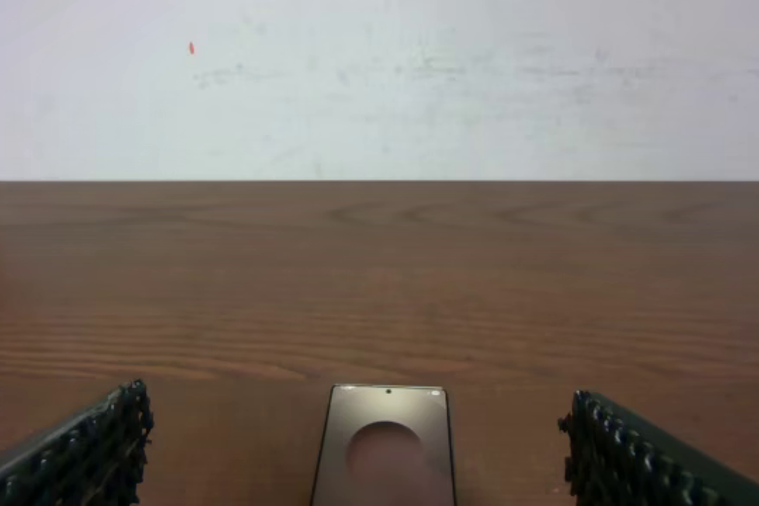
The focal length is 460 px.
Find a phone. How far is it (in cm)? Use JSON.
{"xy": [385, 454], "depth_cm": 26.9}
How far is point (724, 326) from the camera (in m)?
0.363
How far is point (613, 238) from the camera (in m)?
0.481
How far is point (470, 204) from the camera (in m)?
0.549
